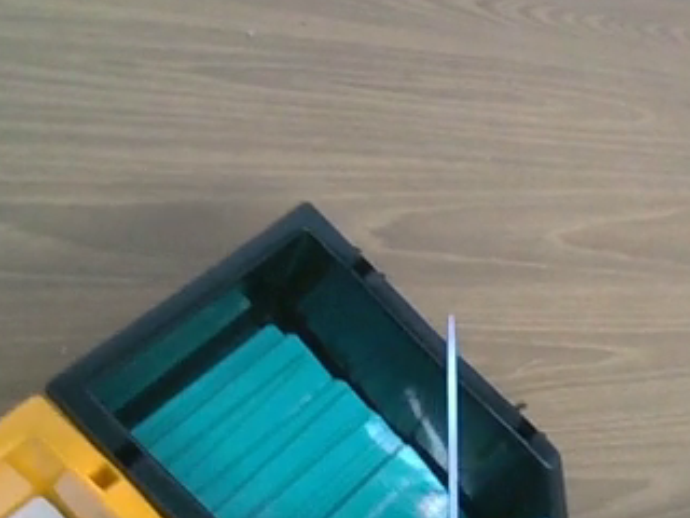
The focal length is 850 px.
Q1. Could you figure out which of the point at (382, 7) and the point at (337, 478) is farther away?
A1. point at (382, 7)

Q2. As seen in the photo, which lies farther from the camera: the point at (568, 65) or the point at (609, 370)?
A2. point at (568, 65)

Q3. Between the point at (147, 333) and the point at (330, 39), which is at greater depth?
A3. point at (330, 39)

Q4. So how far away from us is the point at (167, 104) in this picture? In inches, please.
A4. 17.3

